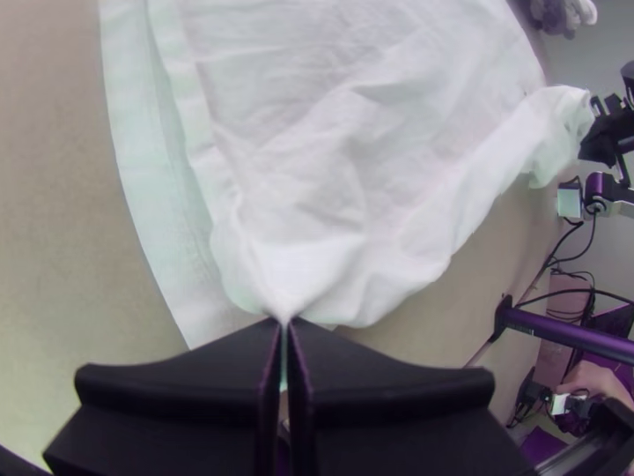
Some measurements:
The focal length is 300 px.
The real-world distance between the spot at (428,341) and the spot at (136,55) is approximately 32.2 cm.
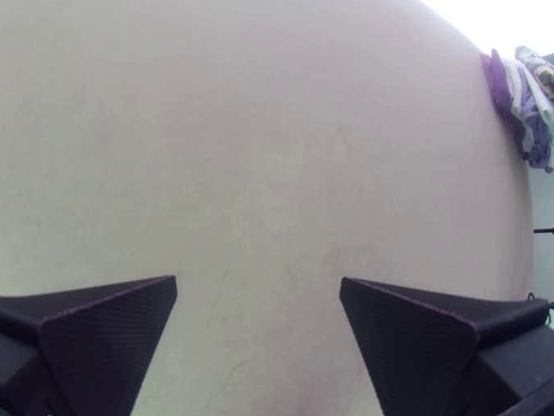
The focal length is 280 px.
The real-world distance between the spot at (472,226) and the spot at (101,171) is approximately 44.7 cm.
